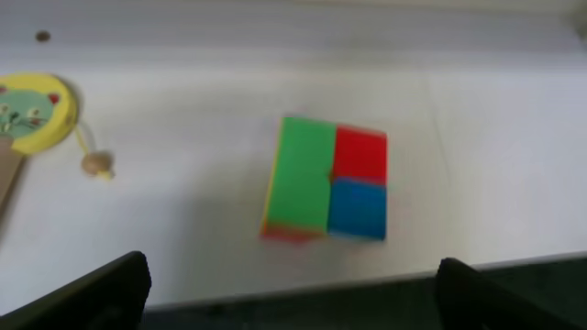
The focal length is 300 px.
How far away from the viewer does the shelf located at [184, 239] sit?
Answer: I'd estimate 15.4 centimetres.
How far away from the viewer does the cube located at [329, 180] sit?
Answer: I'd estimate 12.5 centimetres.
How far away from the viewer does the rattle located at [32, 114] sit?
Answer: I'd estimate 15.7 centimetres.
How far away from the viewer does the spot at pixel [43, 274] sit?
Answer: I'd estimate 14.0 centimetres.
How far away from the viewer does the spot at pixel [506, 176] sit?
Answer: I'd estimate 19.7 centimetres.
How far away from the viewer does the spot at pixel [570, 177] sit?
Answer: I'd estimate 20.4 centimetres.
